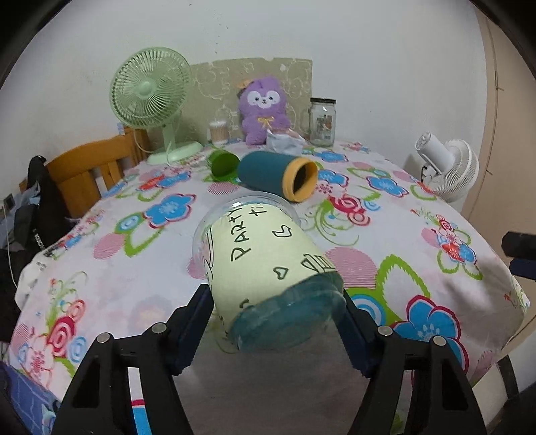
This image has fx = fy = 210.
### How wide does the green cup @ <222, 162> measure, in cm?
About 4.9 cm.

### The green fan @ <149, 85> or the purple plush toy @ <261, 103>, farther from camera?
The purple plush toy, it's more distant.

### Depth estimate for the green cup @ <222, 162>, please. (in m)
The depth is 0.331 m.

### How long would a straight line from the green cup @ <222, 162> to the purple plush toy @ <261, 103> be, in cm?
approx 29.1 cm

